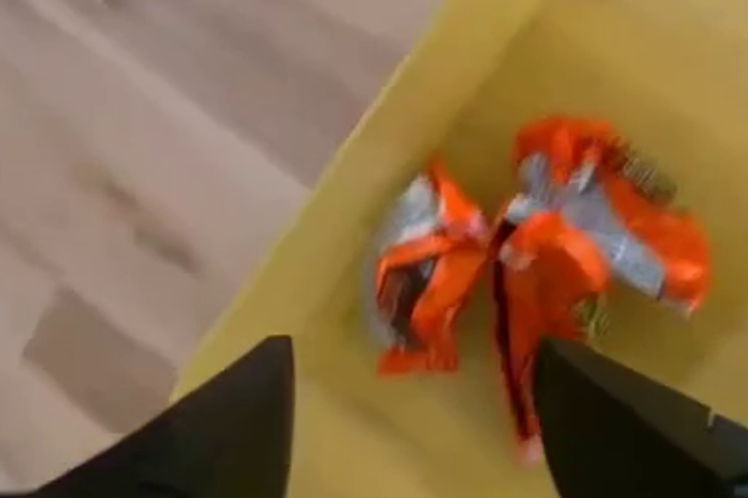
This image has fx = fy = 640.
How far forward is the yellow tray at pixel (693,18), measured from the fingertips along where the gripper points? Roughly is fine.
11 centimeters
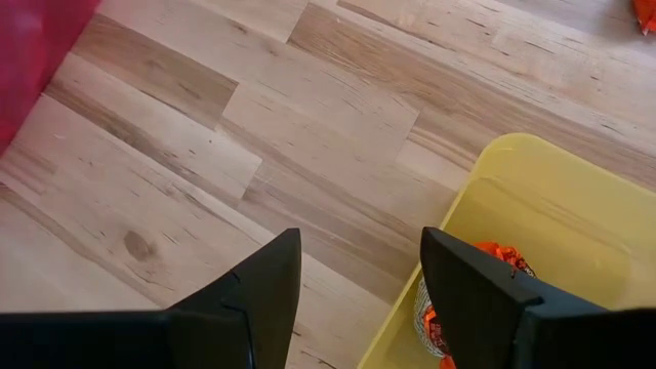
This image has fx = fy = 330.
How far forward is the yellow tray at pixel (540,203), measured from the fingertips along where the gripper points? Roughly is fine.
10 centimeters
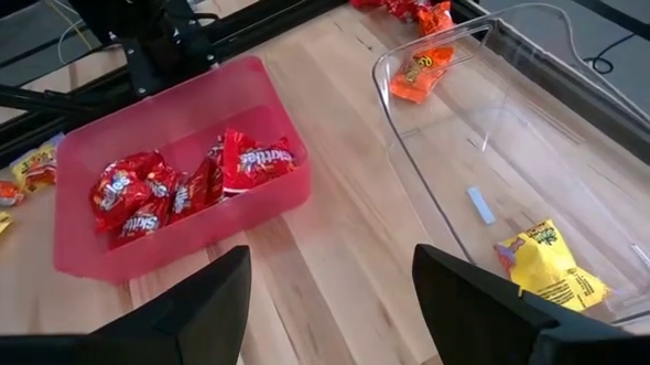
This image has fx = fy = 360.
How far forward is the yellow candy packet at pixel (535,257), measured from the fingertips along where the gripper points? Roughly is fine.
15 centimeters
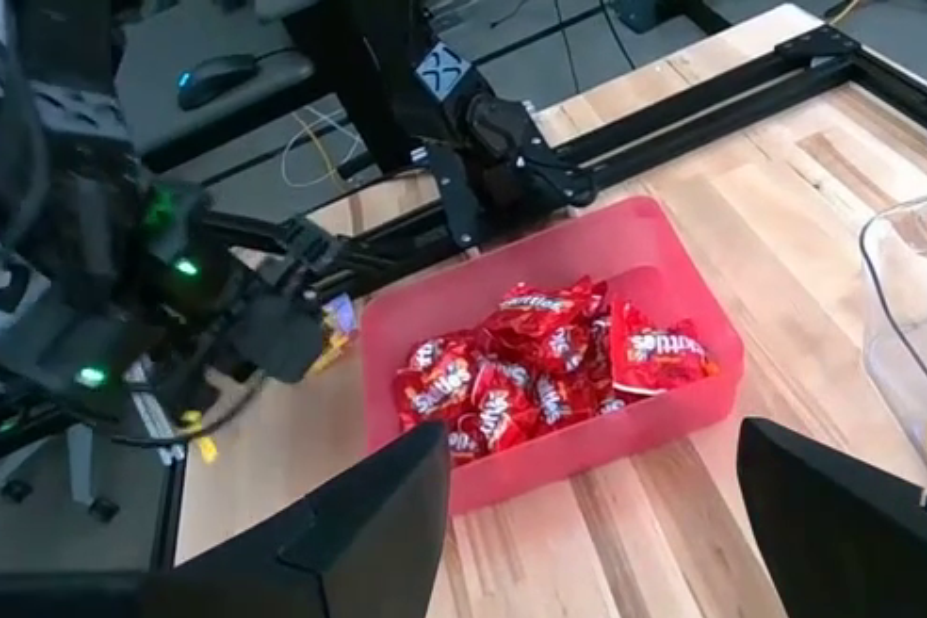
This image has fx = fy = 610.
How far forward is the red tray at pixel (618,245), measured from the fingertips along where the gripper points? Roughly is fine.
41 centimeters
